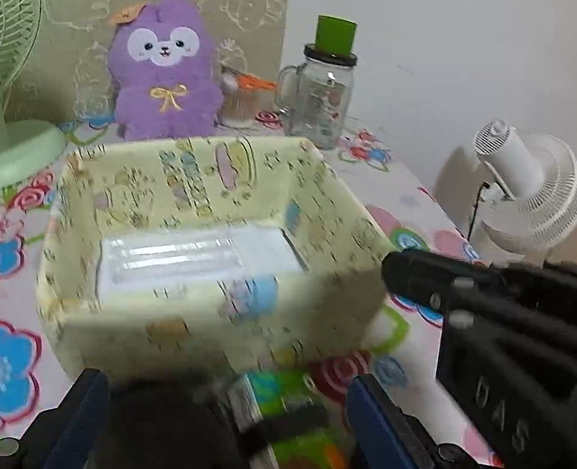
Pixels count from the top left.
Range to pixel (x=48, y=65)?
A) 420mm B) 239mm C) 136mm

A) 420mm

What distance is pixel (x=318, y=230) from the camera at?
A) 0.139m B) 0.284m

B) 0.284m

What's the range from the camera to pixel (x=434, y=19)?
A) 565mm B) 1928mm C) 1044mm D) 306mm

A) 565mm

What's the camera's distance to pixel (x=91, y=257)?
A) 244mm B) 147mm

A) 244mm

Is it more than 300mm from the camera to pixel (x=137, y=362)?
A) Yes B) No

B) No

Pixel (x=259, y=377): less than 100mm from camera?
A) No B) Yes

A) No

